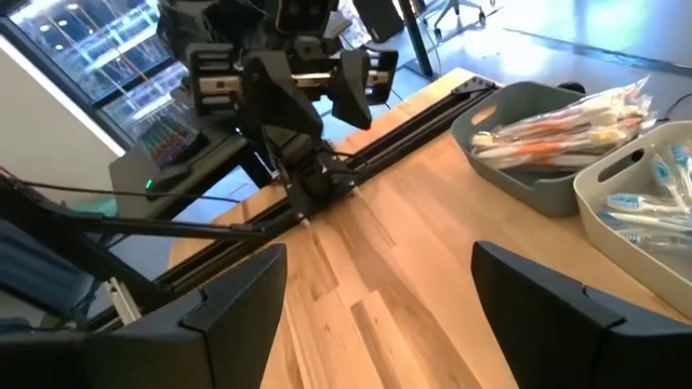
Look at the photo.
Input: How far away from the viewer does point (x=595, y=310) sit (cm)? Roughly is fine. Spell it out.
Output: Six centimetres
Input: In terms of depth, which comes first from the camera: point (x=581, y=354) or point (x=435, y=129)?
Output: Point (x=581, y=354)
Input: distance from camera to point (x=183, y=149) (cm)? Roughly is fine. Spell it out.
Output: Ninety-two centimetres
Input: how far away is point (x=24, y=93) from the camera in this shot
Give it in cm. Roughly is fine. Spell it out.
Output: Two hundred sixty-six centimetres
